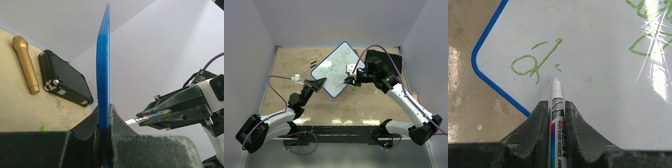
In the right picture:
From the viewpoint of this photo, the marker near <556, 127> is 121 mm away.
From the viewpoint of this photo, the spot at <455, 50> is 412 mm away.
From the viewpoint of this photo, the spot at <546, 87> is 206 mm away.
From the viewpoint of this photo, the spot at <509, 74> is 216 mm away.
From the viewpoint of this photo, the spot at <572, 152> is 90 mm away.
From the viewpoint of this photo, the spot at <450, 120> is 383 mm away.
